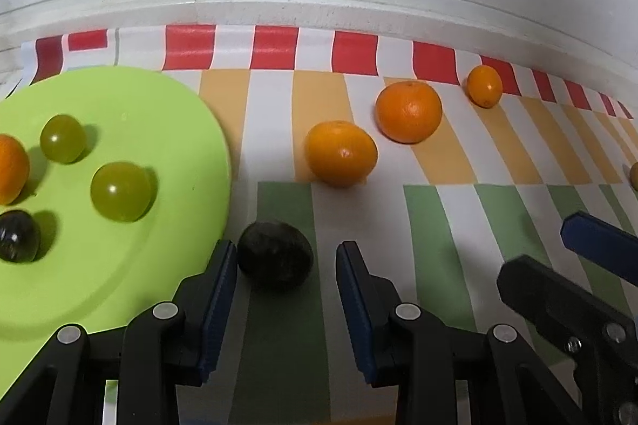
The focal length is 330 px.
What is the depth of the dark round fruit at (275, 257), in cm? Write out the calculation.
Physical size ≈ 2.9 cm
Endpoints: (237, 244), (311, 269)
Size in the image = sqrt((311 - 237)^2 + (269 - 244)^2) = 78 px
Depth = focal length * physical size / size in the image = 330 * 2.9 / 78 = 12.3 cm
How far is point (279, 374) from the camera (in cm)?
10.7
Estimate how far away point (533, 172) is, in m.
0.188
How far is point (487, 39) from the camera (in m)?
0.257
